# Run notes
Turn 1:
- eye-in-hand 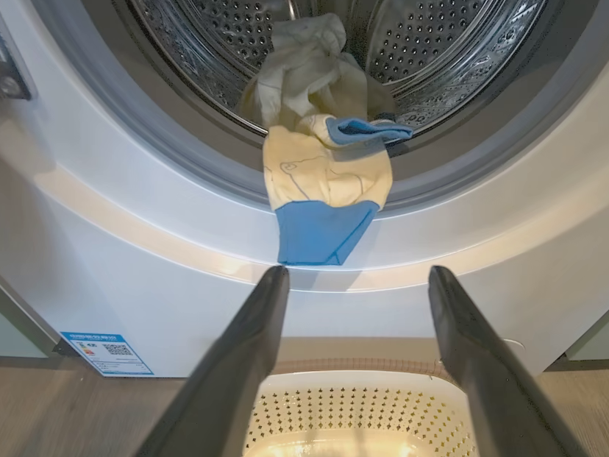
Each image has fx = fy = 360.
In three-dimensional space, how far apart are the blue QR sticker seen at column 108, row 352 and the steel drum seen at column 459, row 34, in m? 0.623m
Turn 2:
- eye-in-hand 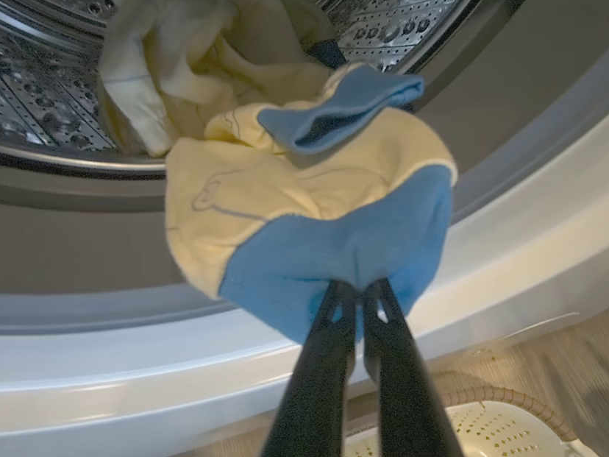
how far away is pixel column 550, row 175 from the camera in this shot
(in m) 0.113m
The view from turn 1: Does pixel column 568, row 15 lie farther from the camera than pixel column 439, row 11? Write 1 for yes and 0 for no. 0
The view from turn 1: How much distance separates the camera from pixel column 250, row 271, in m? 0.339m
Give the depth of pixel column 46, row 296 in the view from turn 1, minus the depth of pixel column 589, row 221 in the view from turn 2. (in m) 0.238m
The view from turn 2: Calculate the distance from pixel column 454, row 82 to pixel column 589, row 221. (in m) 0.091m
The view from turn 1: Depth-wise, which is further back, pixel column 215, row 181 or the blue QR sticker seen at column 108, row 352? The blue QR sticker seen at column 108, row 352
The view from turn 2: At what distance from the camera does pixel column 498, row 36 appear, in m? 0.102m
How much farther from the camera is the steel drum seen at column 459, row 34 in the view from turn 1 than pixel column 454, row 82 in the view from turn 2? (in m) 0.362m
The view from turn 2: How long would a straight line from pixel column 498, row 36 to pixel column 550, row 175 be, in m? 0.050m
